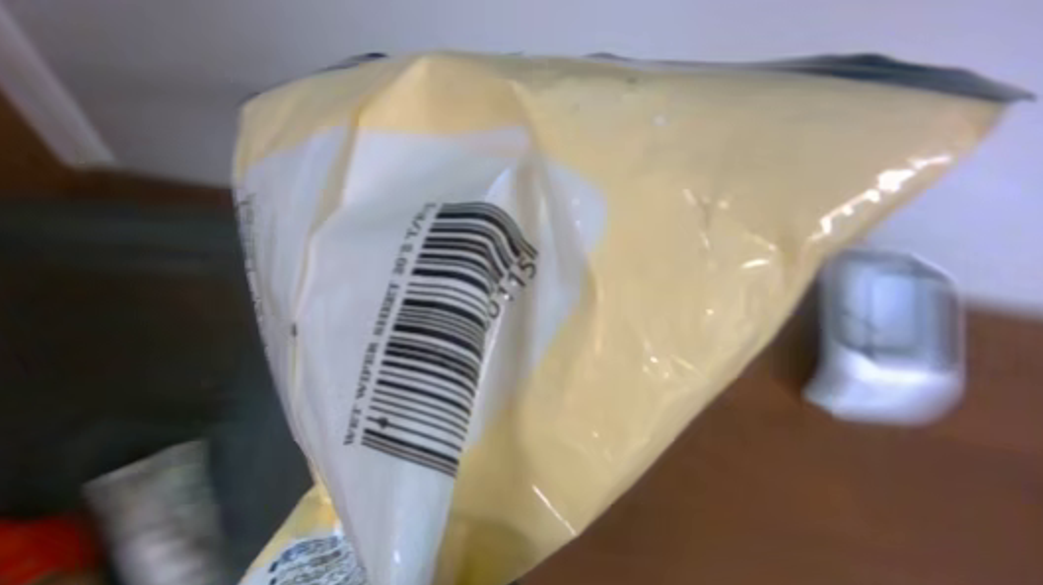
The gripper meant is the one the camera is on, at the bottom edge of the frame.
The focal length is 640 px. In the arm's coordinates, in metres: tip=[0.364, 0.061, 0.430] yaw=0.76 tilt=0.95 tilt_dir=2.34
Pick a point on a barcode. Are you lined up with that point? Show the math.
Barcode: at (420, 367)
Going straight down, the gripper lands at: (449, 582)
Offset right in the image ≈ -0.003 m
Offset up in the image ≈ 0.020 m
Image right, in the arm's axes = (cos(yaw), sin(yaw)) = (cos(0.76), sin(0.76)) = (0.725, 0.689)
Image up, in the arm's axes = (-sin(yaw), cos(yaw)) = (-0.689, 0.725)
Move = offset right × image right + offset up × image up = -0.003 × (0.725, 0.689) + 0.020 × (-0.689, 0.725) = (-0.016, 0.012) m
Goal = tip + move = (0.364, 0.061) + (-0.016, 0.012) = (0.348, 0.073) m
Length of the move = √((-0.016)² + 0.012²) = 0.02000 m
Lined up (within 0.02 m)? 0.02000 ≥ 0.02, so no
